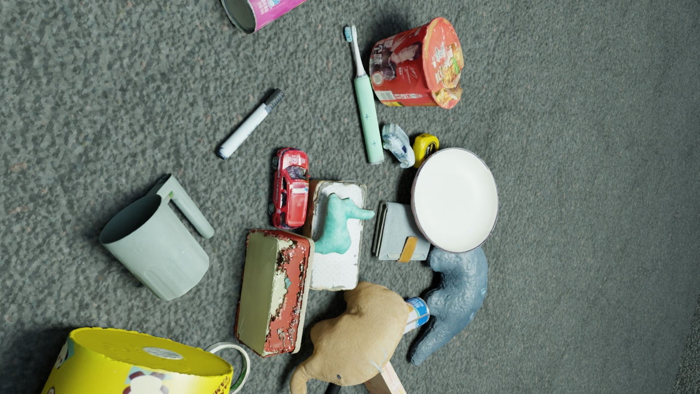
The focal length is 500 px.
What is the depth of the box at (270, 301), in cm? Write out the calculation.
Edge pixels: (280, 230), (263, 357)
Real size ≈ 18.0 cm
Size in the image = √((280 - 263)² + (357 - 230)²) = 128 px
Depth = focal length × real size / size in the image = 500 × 18.0 / 128 = 70.3 cm
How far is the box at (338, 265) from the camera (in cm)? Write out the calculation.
Edge pixels: (337, 181), (327, 290)
Real size ≈ 16.9 cm
Size in the image = √((337 - 327)² + (290 - 181)²) = 109 px
Depth = focal length × real size / size in the image = 500 × 16.9 / 109 = 77.5 cm
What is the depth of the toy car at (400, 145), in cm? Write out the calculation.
Edge pixels: (382, 126), (414, 162)
Real size ≈ 8.2 cm
Size in the image = √((414 - 382)² + (162 - 126)²) = 48 px
Depth = focal length × real size / size in the image = 500 × 8.2 / 48 = 85.4 cm
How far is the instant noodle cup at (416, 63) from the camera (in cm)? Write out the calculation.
Edge pixels: (369, 63), (464, 63)
Real size ≈ 15.0 cm
Size in the image = 464 - 369 = 95 px
Depth = focal length × real size / size in the image = 500 × 15.0 / 95 = 78.9 cm
